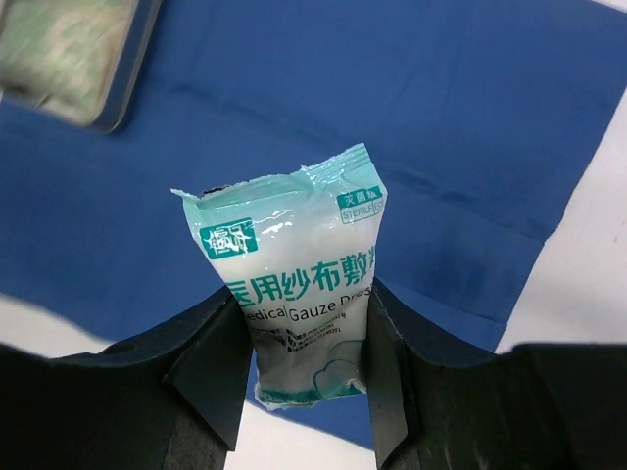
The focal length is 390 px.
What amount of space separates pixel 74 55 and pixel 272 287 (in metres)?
0.238

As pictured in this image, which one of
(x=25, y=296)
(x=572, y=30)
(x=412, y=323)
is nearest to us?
(x=412, y=323)

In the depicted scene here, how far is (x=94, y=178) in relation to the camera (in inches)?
11.37

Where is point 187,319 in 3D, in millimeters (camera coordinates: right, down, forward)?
(-33, 21, 95)

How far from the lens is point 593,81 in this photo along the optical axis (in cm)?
26.3

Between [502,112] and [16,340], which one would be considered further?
[16,340]

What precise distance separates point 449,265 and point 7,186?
1.117 feet

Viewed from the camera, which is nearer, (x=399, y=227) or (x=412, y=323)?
(x=412, y=323)

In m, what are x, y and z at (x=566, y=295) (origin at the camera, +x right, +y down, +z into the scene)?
(0.179, 0.045, 0.278)

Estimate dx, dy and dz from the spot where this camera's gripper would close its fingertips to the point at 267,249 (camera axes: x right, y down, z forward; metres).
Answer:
(-0.009, -0.014, -0.044)

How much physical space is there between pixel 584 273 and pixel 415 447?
0.271 metres

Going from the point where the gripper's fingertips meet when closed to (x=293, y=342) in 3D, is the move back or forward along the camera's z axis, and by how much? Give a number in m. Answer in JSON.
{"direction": "back", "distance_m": 0.034}

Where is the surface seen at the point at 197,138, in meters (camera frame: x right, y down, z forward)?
(-0.091, -0.070, 0.282)

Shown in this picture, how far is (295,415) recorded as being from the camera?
29.6cm

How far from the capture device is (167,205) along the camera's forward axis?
288 mm

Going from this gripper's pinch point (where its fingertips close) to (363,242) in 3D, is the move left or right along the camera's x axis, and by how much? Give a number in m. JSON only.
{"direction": "right", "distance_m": 0.017}

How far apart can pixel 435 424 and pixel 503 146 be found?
25.6 cm

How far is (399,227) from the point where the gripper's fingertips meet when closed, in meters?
0.145

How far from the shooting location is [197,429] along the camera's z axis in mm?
80

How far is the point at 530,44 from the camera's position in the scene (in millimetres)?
263

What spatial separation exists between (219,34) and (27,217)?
20.3 centimetres

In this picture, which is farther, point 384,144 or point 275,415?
point 275,415

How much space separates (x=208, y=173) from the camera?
28.4 cm

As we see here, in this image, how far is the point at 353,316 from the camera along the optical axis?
116 mm

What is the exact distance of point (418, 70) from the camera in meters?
0.269

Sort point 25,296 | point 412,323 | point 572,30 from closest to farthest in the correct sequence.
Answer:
point 412,323, point 572,30, point 25,296

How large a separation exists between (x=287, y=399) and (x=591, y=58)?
29.6 cm
